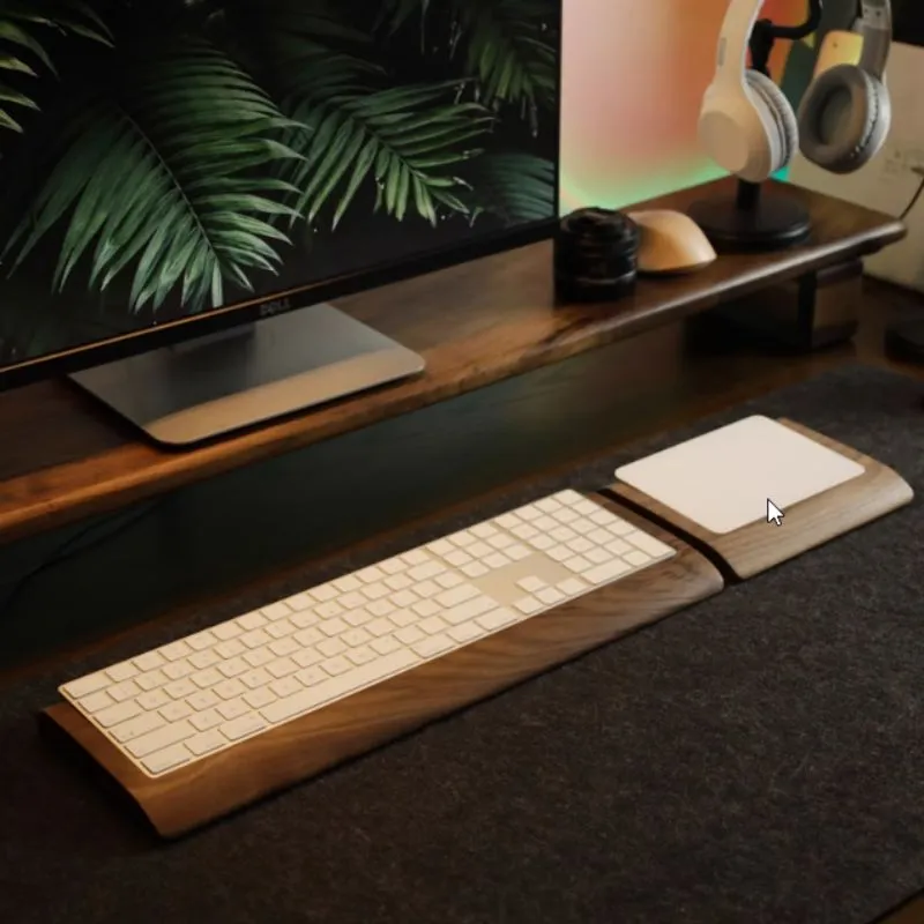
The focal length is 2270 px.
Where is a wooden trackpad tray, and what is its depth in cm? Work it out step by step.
Position in the image: (760, 490)
Edges: (608, 490), (913, 492)
Apparent size = √((913 - 608)² + (492 - 490)²) = 305 px
True size ≈ 22.8 cm
Depth = focal length × true size / apparent size = 2270 × 22.8 / 305 = 169.7 cm
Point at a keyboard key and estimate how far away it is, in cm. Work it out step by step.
Position in the image: (338, 686)
Edges: (263, 717), (415, 655)
Apparent size = √((415 - 263)² + (717 - 655)²) = 164 px
True size ≈ 10.7 cm
Depth = focal length × true size / apparent size = 2270 × 10.7 / 164 = 148.1 cm
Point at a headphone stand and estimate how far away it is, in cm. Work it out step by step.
Position in the image: (754, 199)
Edges: (745, 250), (810, 0)
Apparent size = √((810 - 745)² + (250 - 0)²) = 258 px
True size ≈ 22.2 cm
Depth = focal length × true size / apparent size = 2270 × 22.2 / 258 = 195.3 cm
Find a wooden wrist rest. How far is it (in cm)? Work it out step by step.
Position in the image: (395, 698)
Edges: (127, 795), (718, 573)
Apparent size = √((718 - 127)² + (795 - 573)²) = 631 px
True size ≈ 41.2 cm
Depth = focal length × true size / apparent size = 2270 × 41.2 / 631 = 148.2 cm
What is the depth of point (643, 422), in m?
1.860
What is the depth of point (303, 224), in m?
1.667
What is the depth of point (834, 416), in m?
1.830
